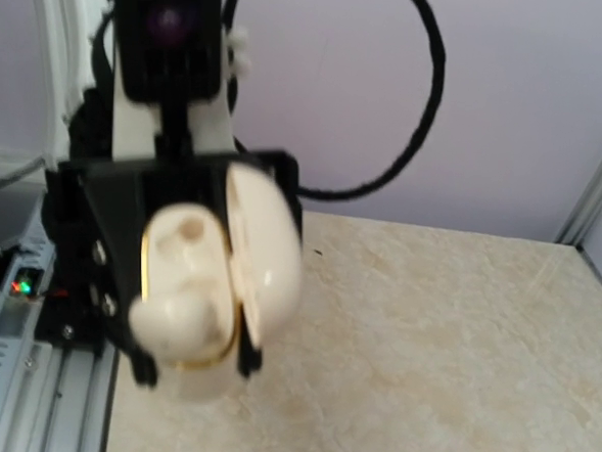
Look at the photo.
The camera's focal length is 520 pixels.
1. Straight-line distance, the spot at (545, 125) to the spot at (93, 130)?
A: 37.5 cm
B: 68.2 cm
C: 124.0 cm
B
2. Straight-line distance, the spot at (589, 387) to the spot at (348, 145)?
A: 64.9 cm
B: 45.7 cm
B
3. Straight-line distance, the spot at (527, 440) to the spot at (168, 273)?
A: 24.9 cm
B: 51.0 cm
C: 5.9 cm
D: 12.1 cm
B
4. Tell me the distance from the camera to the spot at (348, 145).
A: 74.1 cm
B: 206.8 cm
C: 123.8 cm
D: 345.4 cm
A
